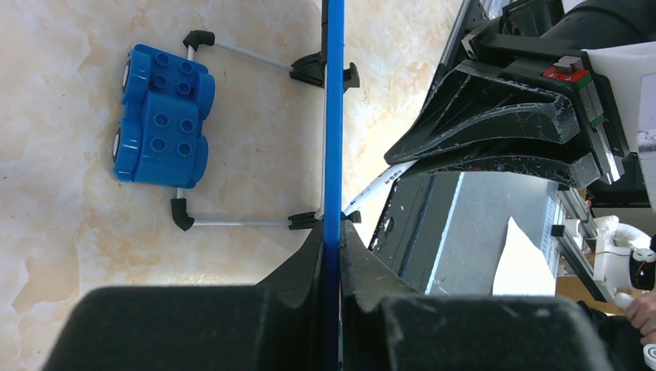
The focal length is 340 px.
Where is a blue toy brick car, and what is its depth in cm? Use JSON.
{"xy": [160, 152], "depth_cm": 21.1}
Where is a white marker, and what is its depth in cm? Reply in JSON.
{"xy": [394, 170], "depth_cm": 24.3}
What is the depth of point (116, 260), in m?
0.226
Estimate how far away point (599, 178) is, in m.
0.184
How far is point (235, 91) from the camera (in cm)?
28.9
